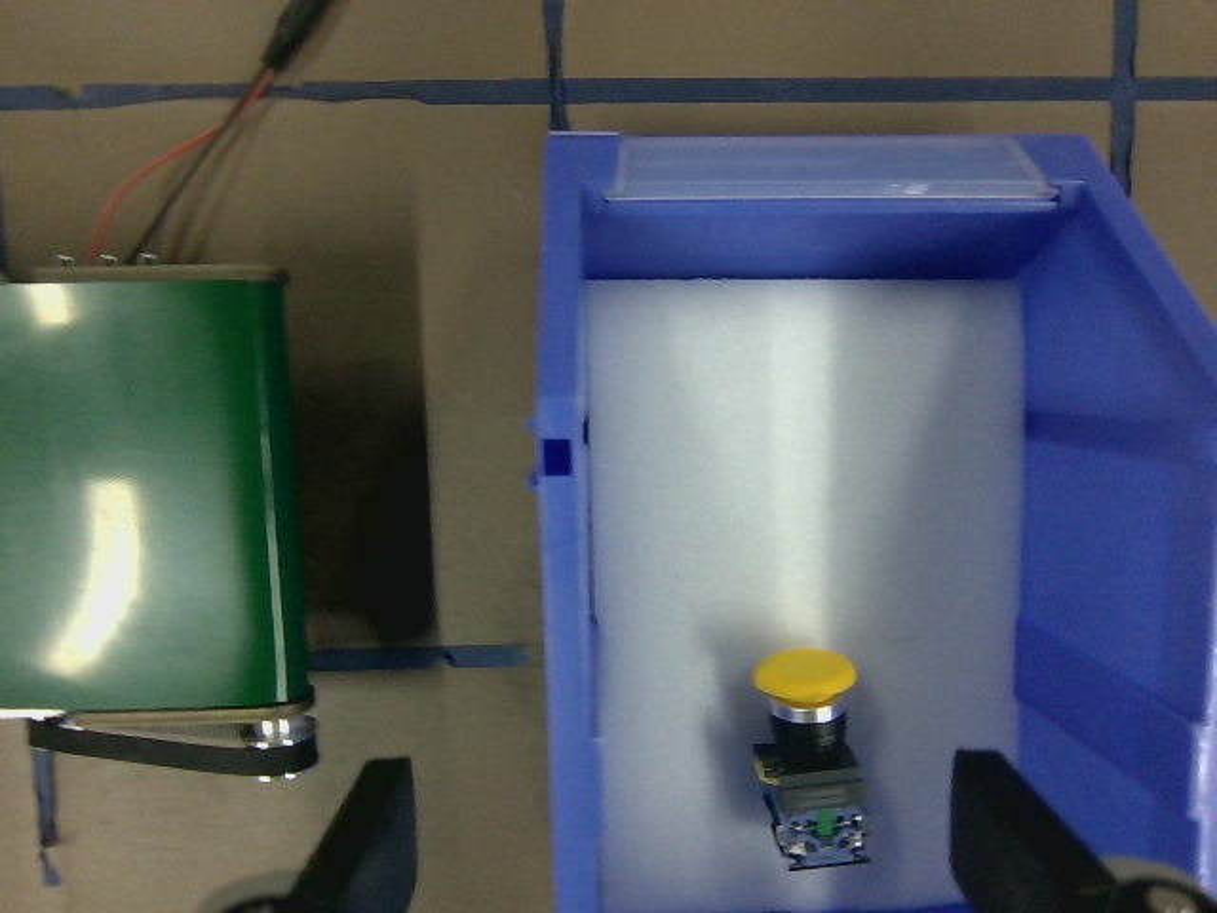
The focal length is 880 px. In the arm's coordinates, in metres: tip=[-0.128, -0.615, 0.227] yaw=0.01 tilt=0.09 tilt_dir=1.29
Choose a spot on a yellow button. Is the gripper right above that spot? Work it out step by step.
Yellow button: at (805, 679)
Spot straight below the gripper: (632, 588)
Gap right in the image ~ 0.064 m
Gap up in the image ~ -0.033 m
Image right, in the arm's axes = (cos(yaw), sin(yaw)) = (cos(0.01), sin(0.01)) = (1.000, 0.010)
Image up, in the arm's axes = (-sin(yaw), cos(yaw)) = (-0.010, 1.000)
Move = gap right * image right + gap up * image up = 0.064 * (1.000, 0.010) + (-0.033) * (-0.010, 1.000) = (0.064, -0.032) m
Goal = tip + move = (-0.128, -0.615) + (0.064, -0.032) = (-0.064, -0.647) m
Distance to move = sqrt(0.064**2 + (-0.032)**2) = 0.072 m
Lined up (within 0.02 m)? 0.072 >= 0.02, so no
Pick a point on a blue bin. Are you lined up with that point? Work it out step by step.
Blue bin: at (1113, 651)
Spot straight below the gripper: (632, 588)
Gap right in the image ~ 0.160 m
Gap up in the image ~ -0.016 m
Image right, in the arm's axes = (cos(yaw), sin(yaw)) = (cos(0.01), sin(0.01)) = (1.000, 0.010)
Image up, in the arm's axes = (-sin(yaw), cos(yaw)) = (-0.010, 1.000)
Move = gap right * image right + gap up * image up = 0.160 * (1.000, 0.010) + (-0.016) * (-0.010, 1.000) = (0.160, -0.014) m
Goal = tip + move = (-0.128, -0.615) + (0.160, -0.014) = (0.032, -0.629) m
Distance to move = sqrt(0.160**2 + (-0.014)**2) = 0.161 m
Lined up (within 0.02 m)? 0.161 >= 0.02, so no
